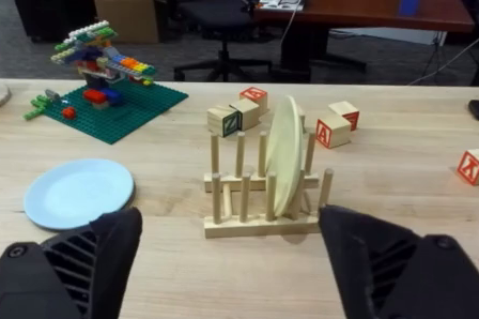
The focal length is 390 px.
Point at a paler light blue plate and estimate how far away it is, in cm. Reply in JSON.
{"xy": [79, 193], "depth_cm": 42.8}
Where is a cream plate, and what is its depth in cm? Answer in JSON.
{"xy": [284, 152], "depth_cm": 36.1}
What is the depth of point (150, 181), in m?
0.449
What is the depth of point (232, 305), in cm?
32.4
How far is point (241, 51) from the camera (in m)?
2.852
